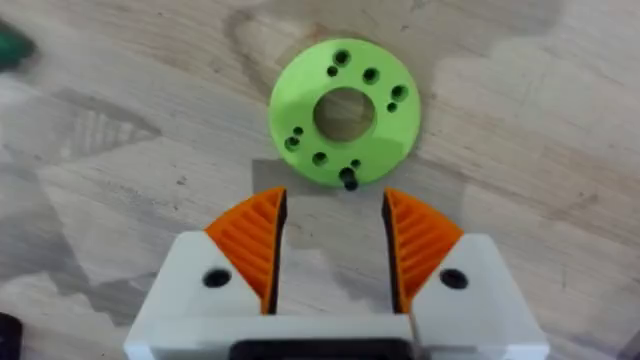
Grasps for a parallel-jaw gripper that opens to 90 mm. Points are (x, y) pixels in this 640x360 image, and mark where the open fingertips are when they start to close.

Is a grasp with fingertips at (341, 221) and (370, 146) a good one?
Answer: No

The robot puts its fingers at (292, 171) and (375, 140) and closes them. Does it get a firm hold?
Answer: No

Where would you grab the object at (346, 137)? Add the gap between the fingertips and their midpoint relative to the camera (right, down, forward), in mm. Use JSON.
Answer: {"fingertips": [[347, 113], [432, 100]], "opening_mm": 52, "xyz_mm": [40, -42, 225]}

